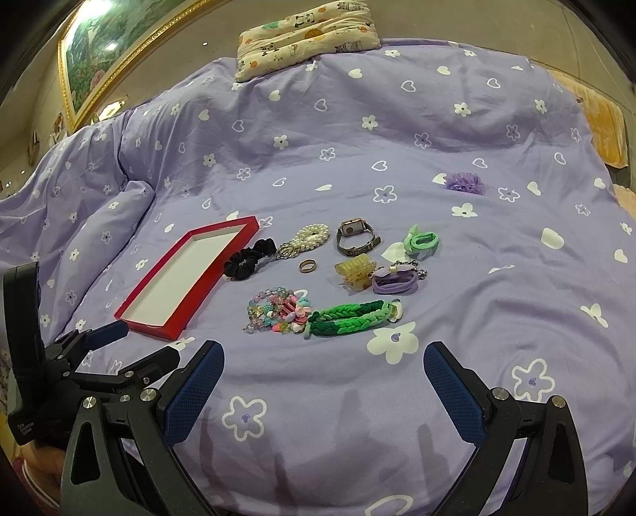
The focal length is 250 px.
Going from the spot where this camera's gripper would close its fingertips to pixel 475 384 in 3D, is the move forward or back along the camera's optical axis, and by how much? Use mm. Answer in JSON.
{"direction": "back", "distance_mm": 59}

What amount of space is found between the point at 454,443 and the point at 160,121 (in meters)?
1.042

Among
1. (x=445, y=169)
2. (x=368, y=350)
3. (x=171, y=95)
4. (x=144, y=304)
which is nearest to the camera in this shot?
(x=368, y=350)

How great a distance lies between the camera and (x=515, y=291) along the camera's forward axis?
18.8cm

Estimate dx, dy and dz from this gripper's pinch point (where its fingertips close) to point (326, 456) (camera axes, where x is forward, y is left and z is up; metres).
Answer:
(0.012, -0.001, -0.096)

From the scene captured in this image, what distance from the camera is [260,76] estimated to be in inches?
21.69

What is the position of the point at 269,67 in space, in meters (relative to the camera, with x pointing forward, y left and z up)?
(0.533, 0.161, 0.619)

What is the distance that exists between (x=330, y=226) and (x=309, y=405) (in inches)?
11.26

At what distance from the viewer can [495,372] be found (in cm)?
15.1

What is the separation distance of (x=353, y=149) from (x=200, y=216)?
449 millimetres

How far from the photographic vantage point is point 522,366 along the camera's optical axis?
141 millimetres

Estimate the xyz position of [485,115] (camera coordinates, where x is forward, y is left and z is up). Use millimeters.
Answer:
(398, -389, 376)

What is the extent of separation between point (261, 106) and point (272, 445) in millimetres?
754

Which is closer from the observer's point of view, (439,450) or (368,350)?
(439,450)

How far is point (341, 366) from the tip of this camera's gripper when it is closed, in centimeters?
7.1

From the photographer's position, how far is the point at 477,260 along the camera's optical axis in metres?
0.254

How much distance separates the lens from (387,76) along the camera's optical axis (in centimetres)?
46.0

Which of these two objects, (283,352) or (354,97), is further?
(354,97)

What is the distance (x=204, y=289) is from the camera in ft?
1.094

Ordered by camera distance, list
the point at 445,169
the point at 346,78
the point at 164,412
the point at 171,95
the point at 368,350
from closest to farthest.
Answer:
the point at 164,412 → the point at 368,350 → the point at 445,169 → the point at 346,78 → the point at 171,95

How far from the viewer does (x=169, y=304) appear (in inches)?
14.02

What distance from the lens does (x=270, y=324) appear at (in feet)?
0.859

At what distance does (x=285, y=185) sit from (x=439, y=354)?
0.538 meters

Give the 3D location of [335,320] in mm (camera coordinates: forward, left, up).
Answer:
(232, -12, -46)

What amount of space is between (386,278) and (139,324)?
357mm

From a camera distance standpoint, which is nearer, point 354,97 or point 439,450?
point 439,450

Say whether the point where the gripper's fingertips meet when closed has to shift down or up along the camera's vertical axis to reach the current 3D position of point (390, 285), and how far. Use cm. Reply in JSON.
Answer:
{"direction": "up", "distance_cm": 2.4}
